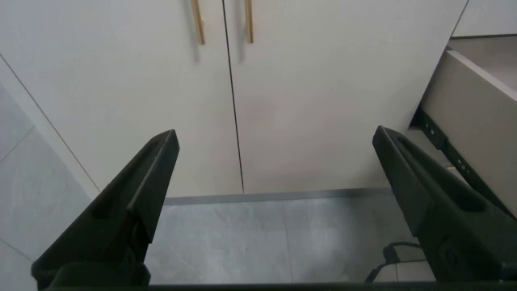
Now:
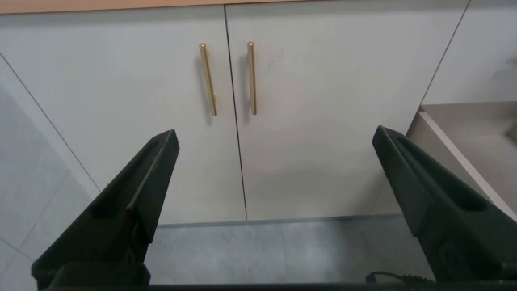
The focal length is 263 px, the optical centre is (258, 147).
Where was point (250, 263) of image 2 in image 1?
[247, 242]
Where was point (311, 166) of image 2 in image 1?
[317, 122]
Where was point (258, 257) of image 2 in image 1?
[256, 236]
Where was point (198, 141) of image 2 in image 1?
[184, 85]
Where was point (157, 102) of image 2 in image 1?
[132, 29]
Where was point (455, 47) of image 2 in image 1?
out of view
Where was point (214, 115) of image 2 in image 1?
[201, 44]
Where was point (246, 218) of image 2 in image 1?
[243, 192]
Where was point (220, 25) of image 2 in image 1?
out of view
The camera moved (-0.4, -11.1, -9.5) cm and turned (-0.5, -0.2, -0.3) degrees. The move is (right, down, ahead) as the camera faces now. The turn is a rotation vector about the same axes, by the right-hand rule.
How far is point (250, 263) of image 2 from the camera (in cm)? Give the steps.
Same point in image 1: (247, 242)
Lens distortion: small
Without the rotation = (247, 242) rotated by (0.5, 0.2, 0.3) degrees = (247, 239)
Shift in y = 239 - 263 = -24 px
Pixels from centre = 239 - 147 = 92 px
Depth = (focal length * move down - pixels from centre * move ahead) / shift = (263 * (-11.1) - 92 * (-9.5)) / (-24) = (-2919.3 - (-874)) / (-24) = -2045.3 / (-24) = 85.2 cm
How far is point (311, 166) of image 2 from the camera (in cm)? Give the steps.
Same point in image 1: (317, 122)
Lens distortion: small
Without the rotation = (317, 122) rotated by (0.5, 0.2, 0.3) degrees = (318, 120)
Shift in y = 120 - 166 = -46 px
Pixels from centre = 120 - 147 = -27 px
Depth = (focal length * move down - pixels from centre * move ahead) / shift = (263 * (-11.1) - (-27) * (-9.5)) / (-46) = (-2919.3 - 256.5) / (-46) = -3175.8 / (-46) = 69.0 cm
